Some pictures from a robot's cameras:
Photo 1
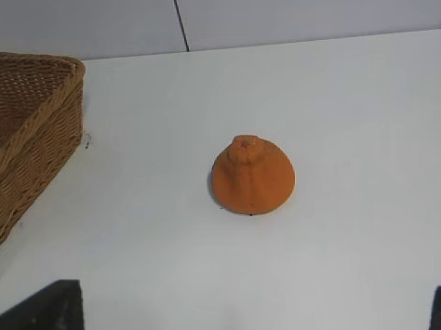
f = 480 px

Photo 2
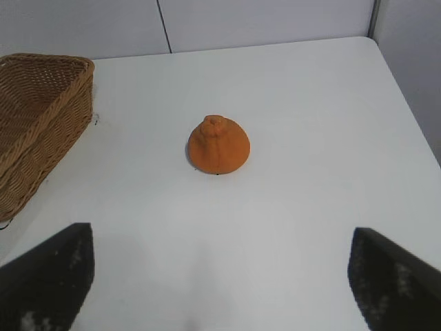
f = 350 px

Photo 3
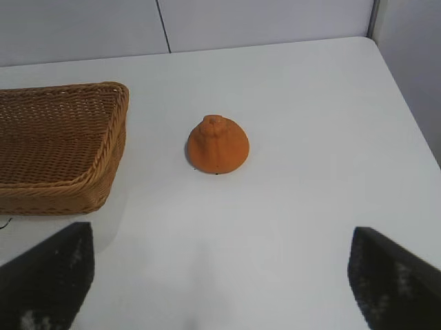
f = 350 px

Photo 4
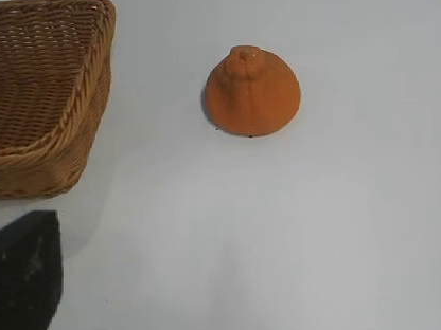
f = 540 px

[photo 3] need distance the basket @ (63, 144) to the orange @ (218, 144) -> About 10 inches.
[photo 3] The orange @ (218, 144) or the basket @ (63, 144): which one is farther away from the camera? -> The basket.
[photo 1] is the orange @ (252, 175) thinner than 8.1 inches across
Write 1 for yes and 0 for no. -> 1
